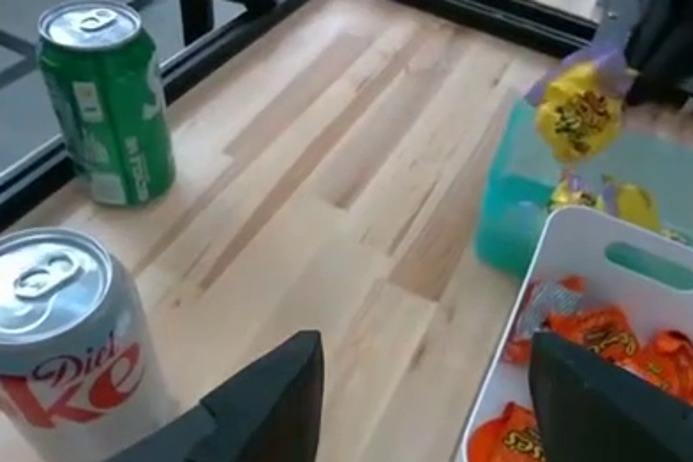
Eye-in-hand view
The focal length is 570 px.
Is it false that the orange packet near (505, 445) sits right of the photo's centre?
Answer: no
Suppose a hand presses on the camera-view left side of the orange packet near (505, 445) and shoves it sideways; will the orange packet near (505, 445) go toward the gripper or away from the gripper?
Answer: away from the gripper
